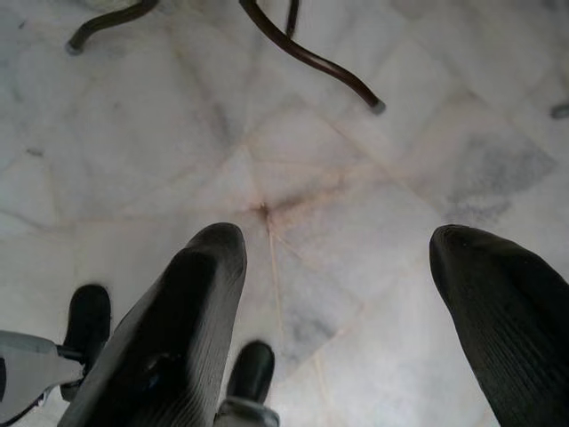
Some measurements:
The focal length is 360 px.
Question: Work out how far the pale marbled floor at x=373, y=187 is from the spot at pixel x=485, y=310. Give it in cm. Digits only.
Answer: 63.5

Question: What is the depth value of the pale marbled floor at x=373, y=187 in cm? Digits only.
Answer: 69.1

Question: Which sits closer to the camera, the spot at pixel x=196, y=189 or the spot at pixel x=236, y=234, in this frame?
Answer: spot at pixel x=236, y=234

